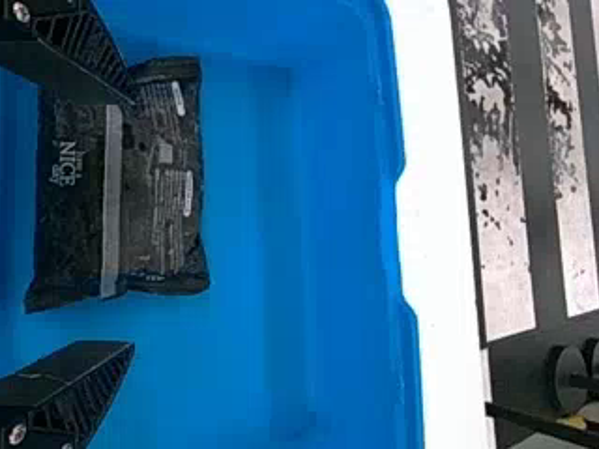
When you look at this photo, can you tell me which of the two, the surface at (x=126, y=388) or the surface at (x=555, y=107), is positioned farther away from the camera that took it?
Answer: The surface at (x=555, y=107).
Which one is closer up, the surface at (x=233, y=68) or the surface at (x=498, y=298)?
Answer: The surface at (x=233, y=68).
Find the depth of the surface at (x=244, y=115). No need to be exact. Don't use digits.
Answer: Twenty-seven centimetres.
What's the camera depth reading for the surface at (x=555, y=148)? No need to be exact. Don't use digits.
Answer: Two hundred eighteen centimetres.
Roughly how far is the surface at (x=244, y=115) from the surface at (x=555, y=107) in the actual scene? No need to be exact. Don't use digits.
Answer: Two hundred forty-seven centimetres.
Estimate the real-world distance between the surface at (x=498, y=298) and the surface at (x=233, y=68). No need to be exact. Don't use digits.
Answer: One hundred seventy-nine centimetres.
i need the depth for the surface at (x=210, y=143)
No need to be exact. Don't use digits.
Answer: Twenty-six centimetres.
